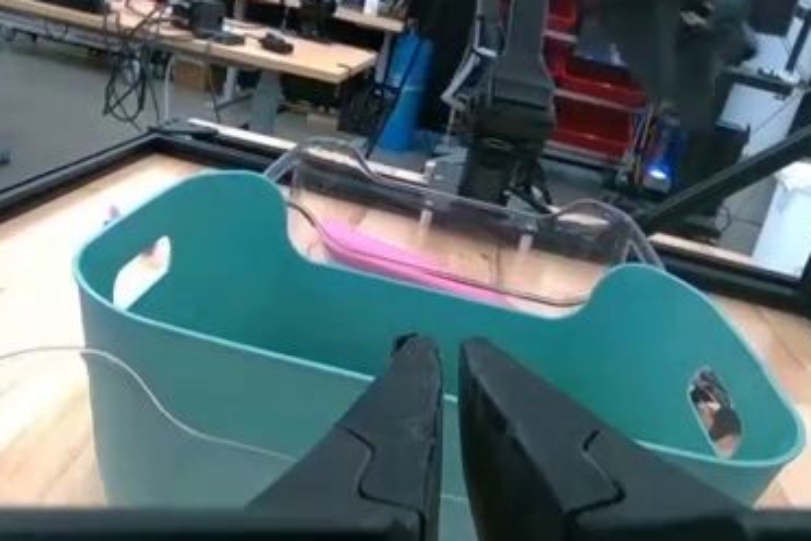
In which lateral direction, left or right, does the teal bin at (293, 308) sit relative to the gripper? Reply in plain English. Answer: With respect to the fingers, the teal bin at (293, 308) is located on the left.
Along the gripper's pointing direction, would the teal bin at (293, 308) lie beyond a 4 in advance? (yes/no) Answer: Yes
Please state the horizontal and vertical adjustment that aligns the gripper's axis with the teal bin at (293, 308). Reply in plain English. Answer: To center the teal bin at (293, 308) on the tool axis, the gripper moves 2.7 in left and 4.6 in down.
